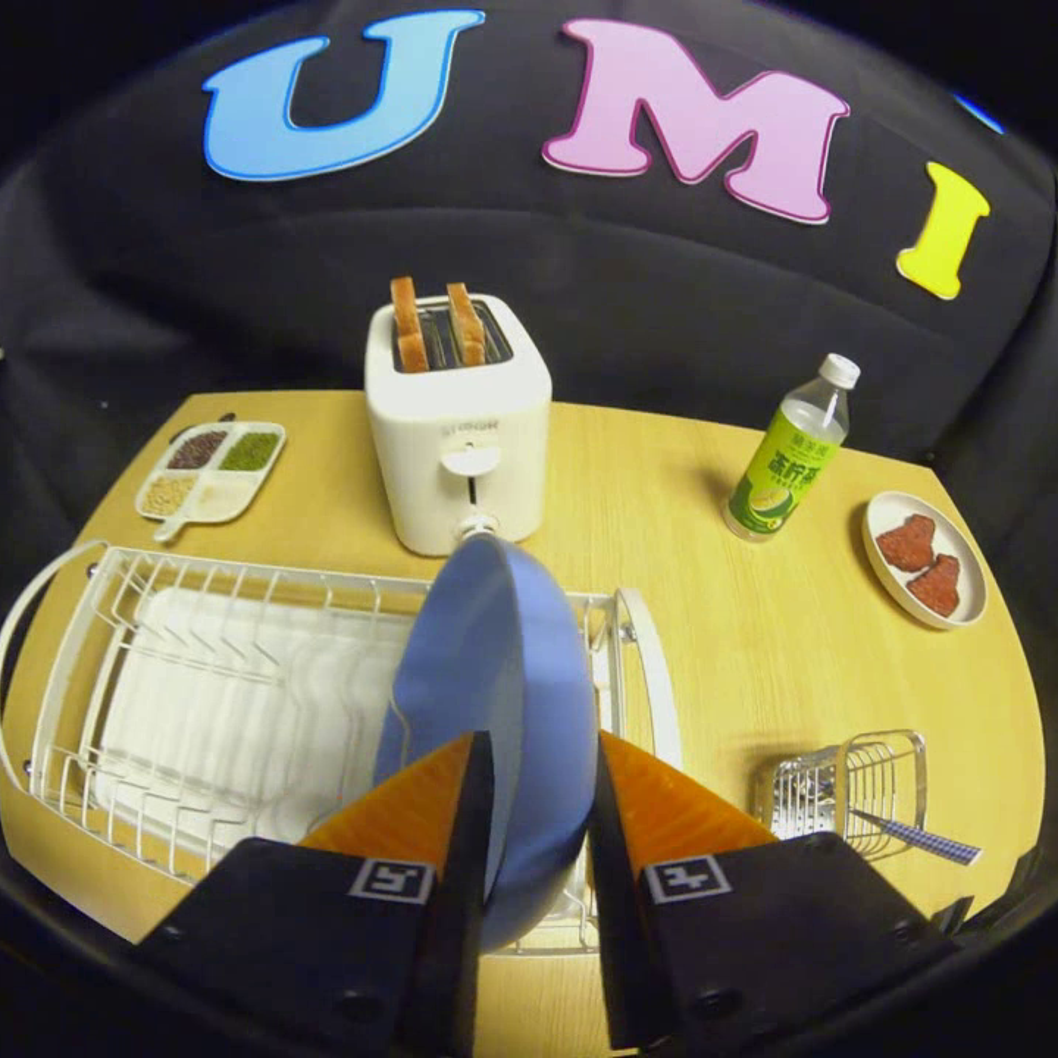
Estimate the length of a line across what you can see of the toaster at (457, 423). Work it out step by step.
Actual size ≈ 11.2 cm
Opposite edges: (373, 436), (549, 409)
Size in the image = √((549 - 373)² + (436 - 409)²) = 178 px
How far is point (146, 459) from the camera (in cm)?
41.5
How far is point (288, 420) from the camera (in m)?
0.475
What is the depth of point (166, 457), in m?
0.398
